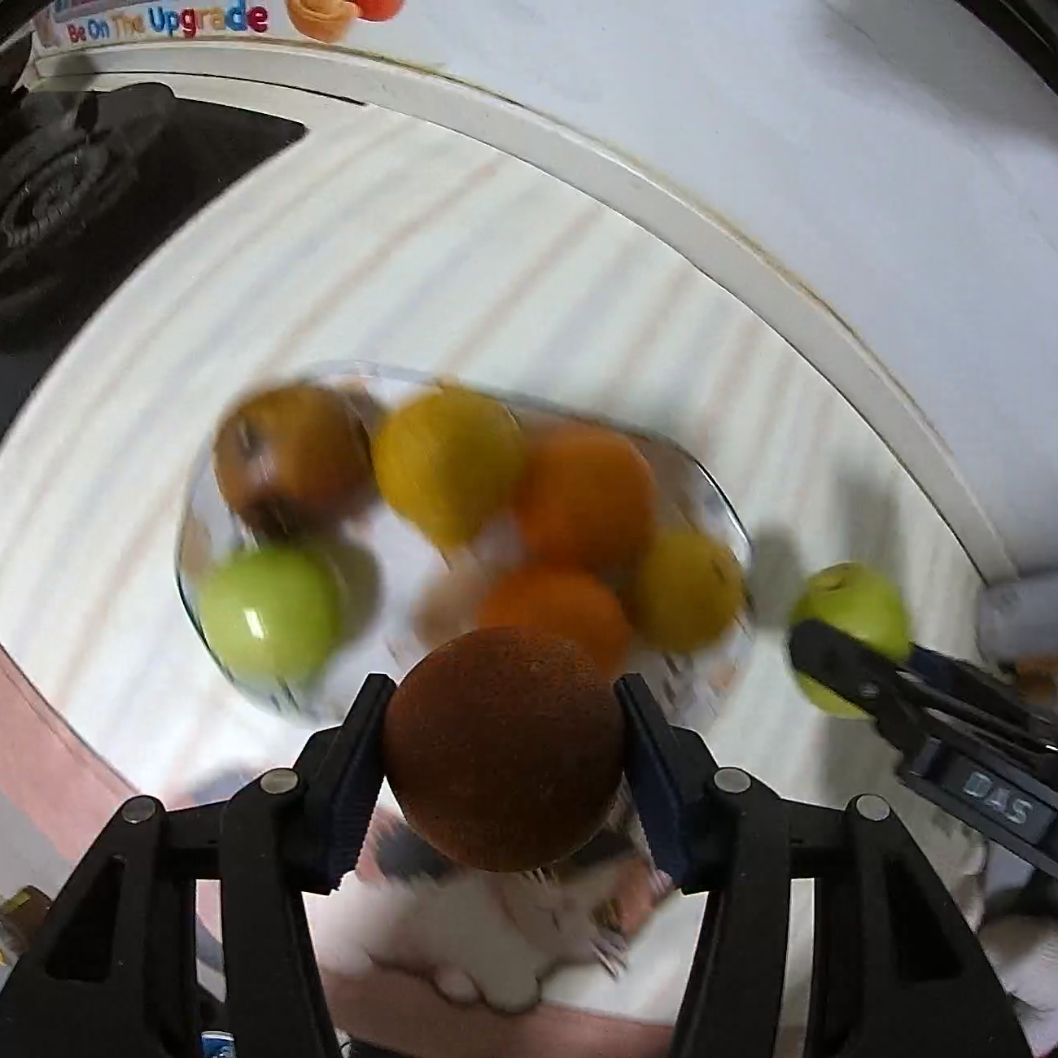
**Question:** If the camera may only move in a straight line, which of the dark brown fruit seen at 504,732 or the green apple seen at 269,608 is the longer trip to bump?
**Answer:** the green apple

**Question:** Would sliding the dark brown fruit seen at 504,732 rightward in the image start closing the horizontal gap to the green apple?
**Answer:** no

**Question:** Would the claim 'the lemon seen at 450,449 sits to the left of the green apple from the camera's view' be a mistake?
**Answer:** yes

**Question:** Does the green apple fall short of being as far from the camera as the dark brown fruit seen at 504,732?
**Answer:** no

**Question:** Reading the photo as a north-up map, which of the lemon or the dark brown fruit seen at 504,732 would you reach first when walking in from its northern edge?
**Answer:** the lemon

